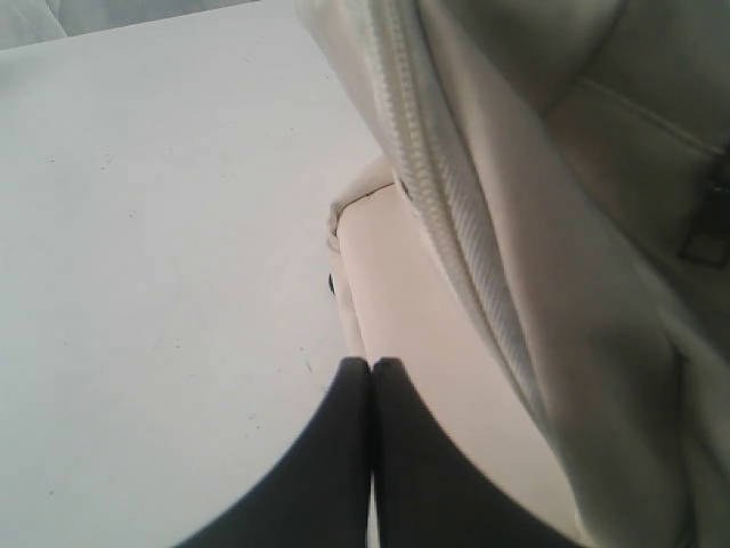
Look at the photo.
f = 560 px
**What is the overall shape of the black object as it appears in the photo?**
Roughly triangular, tapering upwards

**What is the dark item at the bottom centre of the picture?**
The gripper's jaws

**What distance is the spot located at (392, 285) from the camera at? I need it in cm.**
28.1

**The surface at (277, 62) vs the surface at (649, 344): is the first one farther from the camera?**
Yes

**Quick one: the surface at (229, 254) nearer the lens than the surface at (202, 134)?**
Yes

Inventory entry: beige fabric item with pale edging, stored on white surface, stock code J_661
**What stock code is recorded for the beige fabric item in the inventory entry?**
J_661

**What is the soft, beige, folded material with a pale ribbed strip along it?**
Fabric

**Need to know the nearer one: the surface at (222, 500) or the spot located at (572, 262).**
spot located at (572, 262)

